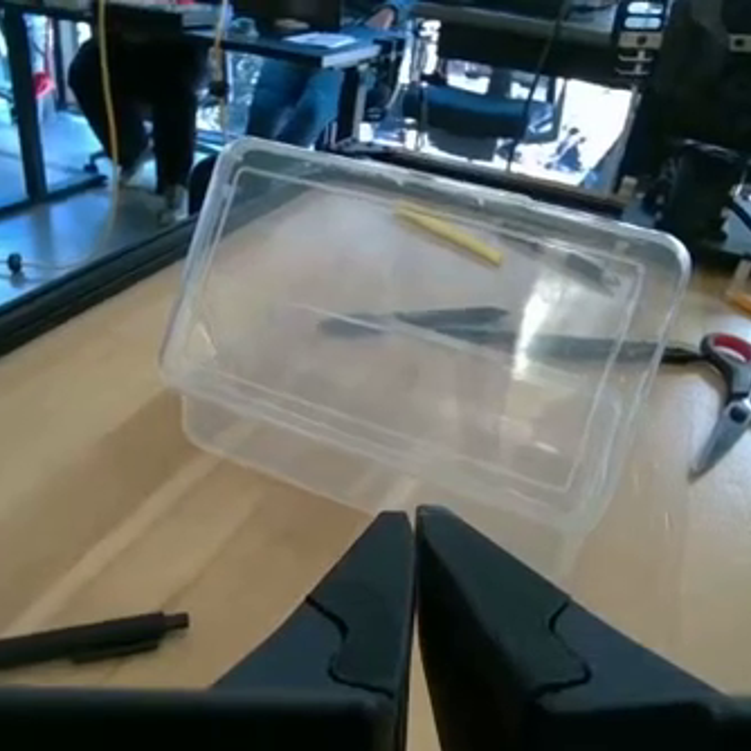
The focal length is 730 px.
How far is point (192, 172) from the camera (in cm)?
270.1
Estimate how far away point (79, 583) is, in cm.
28.8
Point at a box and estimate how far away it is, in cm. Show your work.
Pixel: (421, 338)
Edge pixels: (182, 263), (635, 414)
Size in the image = √((635 − 182)² + (414 − 263)²) = 478 px
True size ≈ 18.6 cm
Depth = focal length × true size ÷ size in the image = 730 × 18.6 ÷ 478 = 28.4 cm
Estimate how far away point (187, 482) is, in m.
0.344
